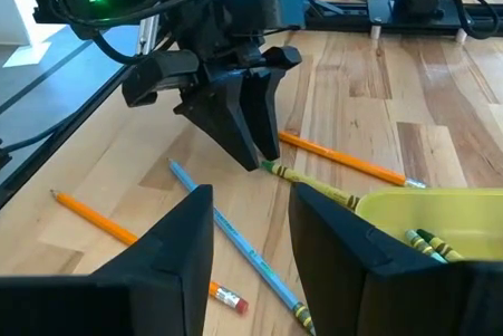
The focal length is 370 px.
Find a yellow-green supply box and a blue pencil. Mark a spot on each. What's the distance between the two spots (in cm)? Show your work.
Yellow-green supply box: pixel (502, 224), depth ≈ 23.2 cm
Blue pencil: pixel (283, 295), depth ≈ 21.8 cm
Gap across the image ≈ 14.8 cm
Depth gap = 23.2 - 21.8 = 1.4 cm
Straight-line distance = √(gap across the image² + depth gap²) = √(14.8² + 1.4²) = 14.9 cm
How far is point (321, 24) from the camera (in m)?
0.527
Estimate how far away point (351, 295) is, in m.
0.065
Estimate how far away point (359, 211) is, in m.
0.238
